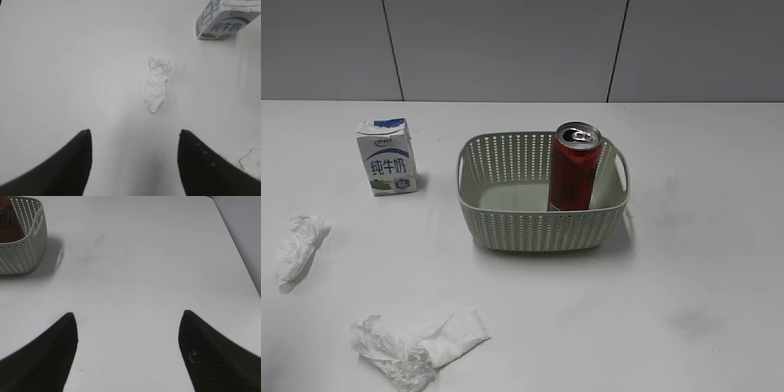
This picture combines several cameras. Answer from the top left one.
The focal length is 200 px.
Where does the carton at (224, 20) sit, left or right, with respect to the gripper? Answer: right
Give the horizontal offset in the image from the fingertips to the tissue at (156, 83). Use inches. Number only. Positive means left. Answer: -1.6
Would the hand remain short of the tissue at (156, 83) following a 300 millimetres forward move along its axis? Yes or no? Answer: No
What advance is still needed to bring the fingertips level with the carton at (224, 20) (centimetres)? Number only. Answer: 23.2
